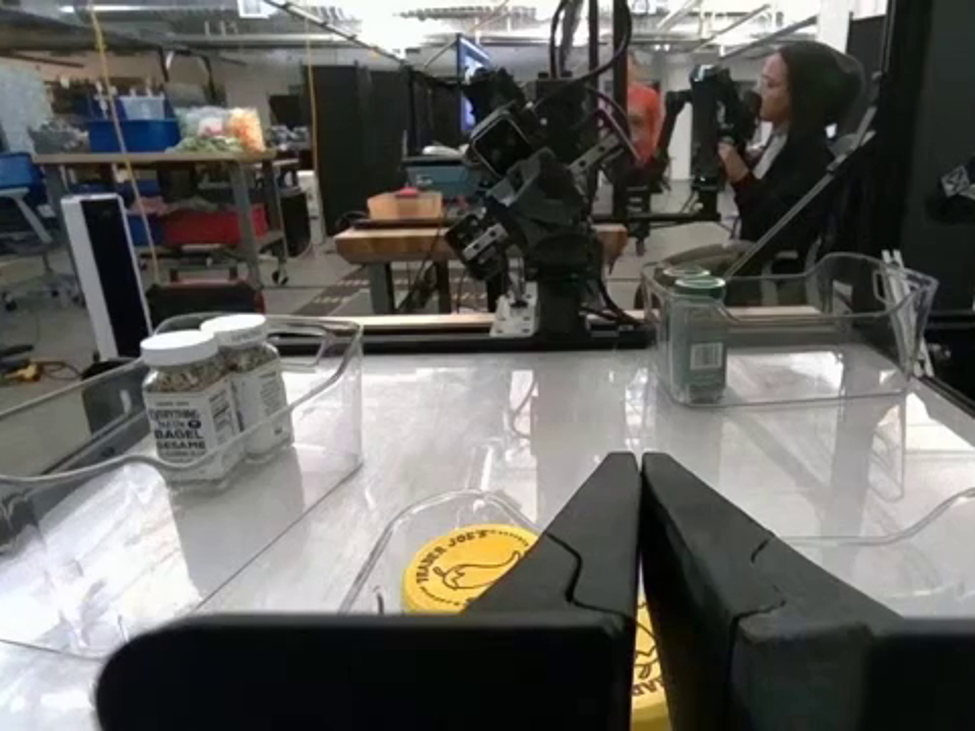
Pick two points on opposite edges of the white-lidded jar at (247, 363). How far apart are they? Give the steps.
True size ≈ 10.9 cm
Endpoints: (230, 316), (279, 448)
Size in pixels = √((279 − 230)² + (448 − 316)²) = 141 px
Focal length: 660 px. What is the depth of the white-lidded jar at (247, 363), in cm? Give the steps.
Depth = focal length × true size / size in pixels = 660 × 10.9 / 141 = 51.0 cm
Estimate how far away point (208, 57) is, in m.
4.100
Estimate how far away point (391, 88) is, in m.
3.228
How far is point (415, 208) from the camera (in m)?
2.006
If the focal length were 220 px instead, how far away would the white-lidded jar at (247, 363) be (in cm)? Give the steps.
Depth = focal length × true size / size in pixels = 220 × 10.9 / 141 = 17.0 cm
